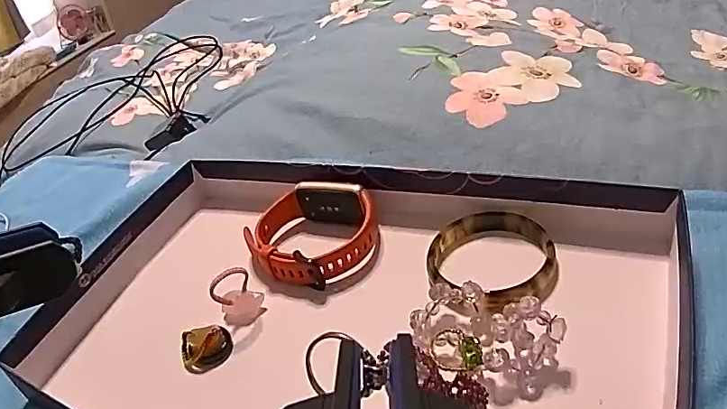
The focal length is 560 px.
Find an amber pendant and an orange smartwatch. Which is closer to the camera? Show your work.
Amber pendant: at (209, 343), depth ≈ 24.8 cm
Orange smartwatch: at (345, 204), depth ≈ 30.2 cm
Comparison: 24.8 < 30.2
Closer: amber pendant
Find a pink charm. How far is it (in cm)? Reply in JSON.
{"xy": [243, 306], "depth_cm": 26.8}
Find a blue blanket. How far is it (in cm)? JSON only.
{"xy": [615, 25], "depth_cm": 70.5}
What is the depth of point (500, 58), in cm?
56.5
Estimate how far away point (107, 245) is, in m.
0.300
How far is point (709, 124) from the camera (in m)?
0.440
